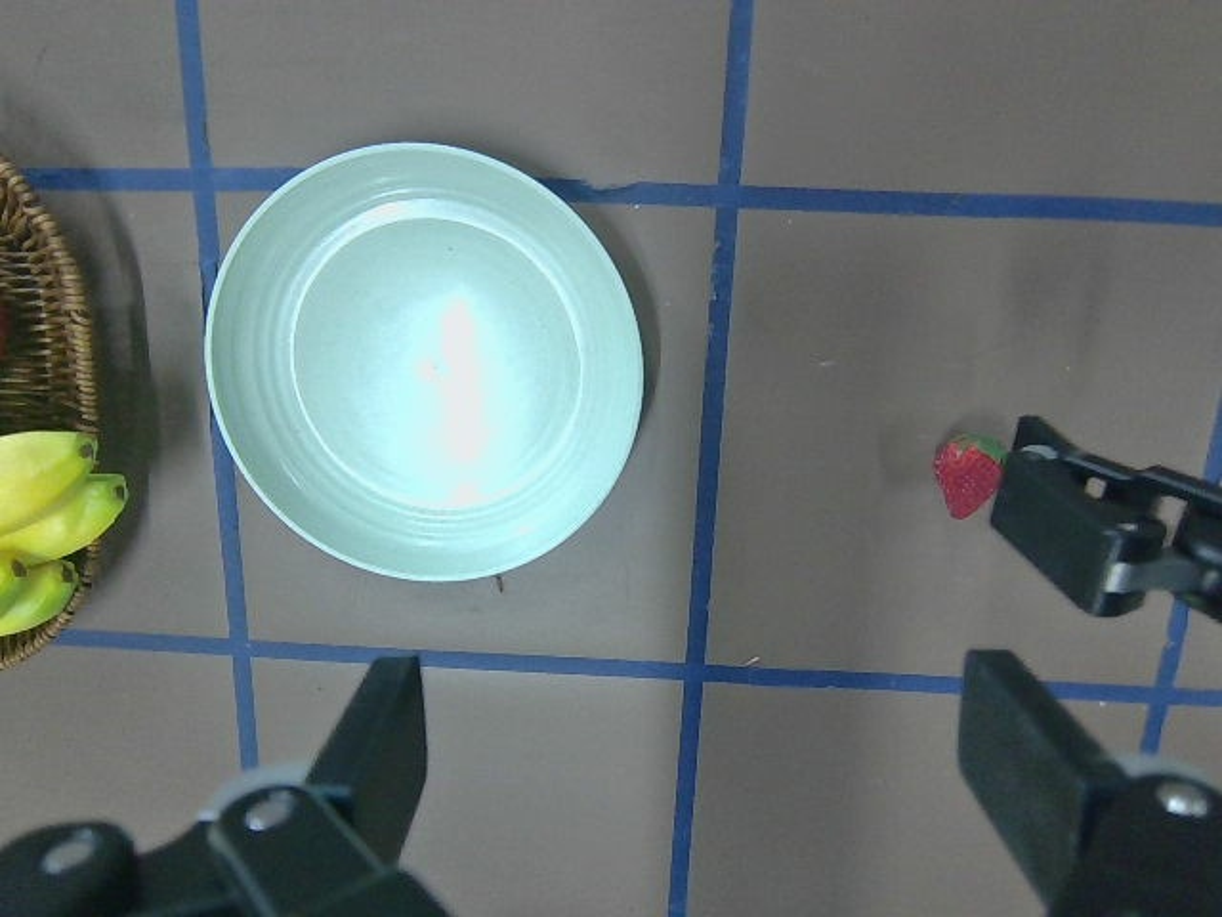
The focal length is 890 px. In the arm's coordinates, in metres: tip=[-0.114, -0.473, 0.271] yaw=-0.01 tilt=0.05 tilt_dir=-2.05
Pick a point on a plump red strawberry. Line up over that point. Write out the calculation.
Plump red strawberry: at (969, 463)
Spot straight below the gripper: (675, 394)
Error right in the image ≈ 0.130 m
Error up in the image ≈ -0.029 m
Image right, in the arm's axes = (cos(yaw), sin(yaw)) = (cos(-0.01), sin(-0.01)) = (1.000, -0.010)
Image up, in the arm's axes = (-sin(yaw), cos(yaw)) = (0.010, 1.000)
Move = error right × image right + error up × image up = 0.130 × (1.000, -0.010) + (-0.029) × (0.010, 1.000) = (0.130, -0.030) m
Goal = tip + move = (-0.114, -0.473) + (0.130, -0.030) = (0.016, -0.503) m
Length of the move = √(0.130² + (-0.030)²) = 0.133 m
Already lined up (within 0.02 m)? 0.133 ≥ 0.02, so no
